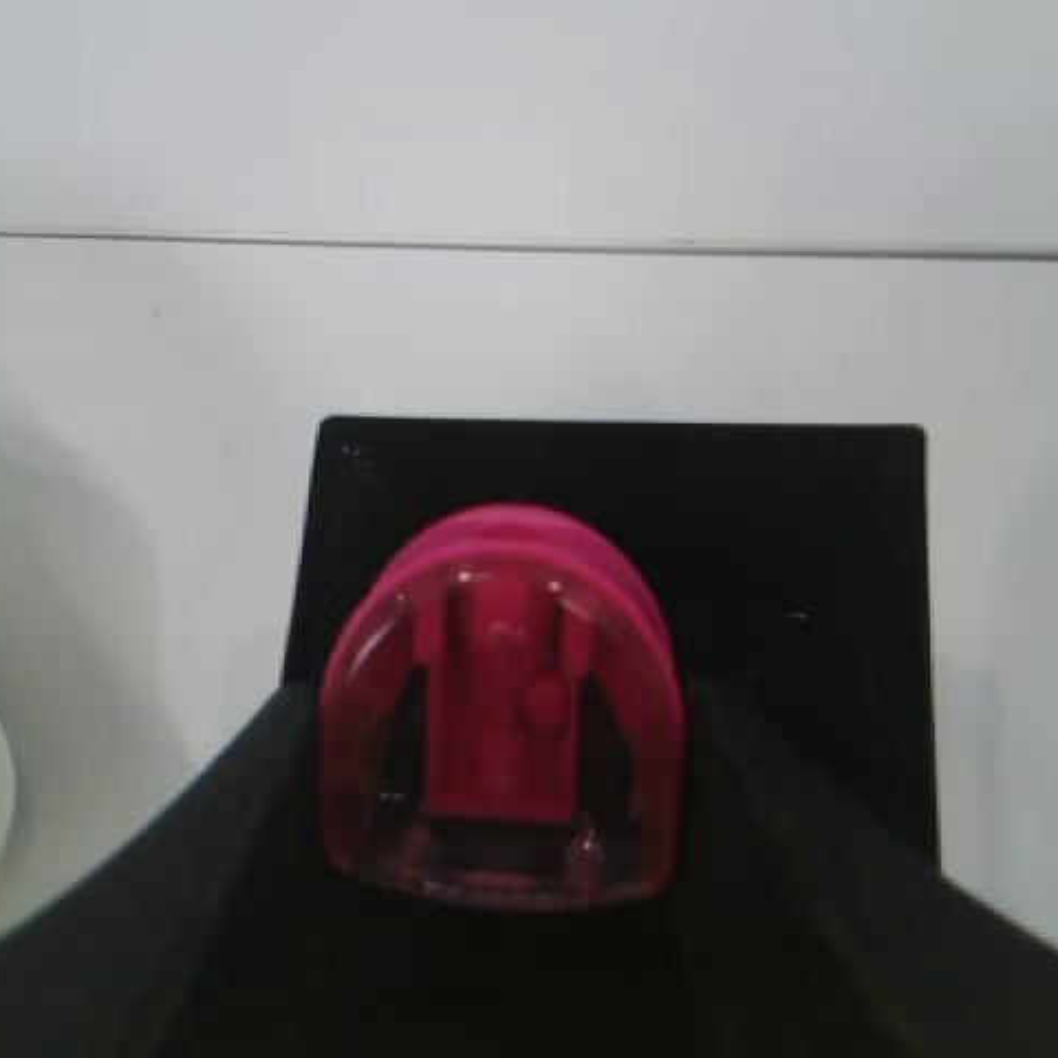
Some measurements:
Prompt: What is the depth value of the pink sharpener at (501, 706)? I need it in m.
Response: About 0.107 m.

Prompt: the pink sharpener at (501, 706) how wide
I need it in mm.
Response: The pink sharpener at (501, 706): about 36 mm.

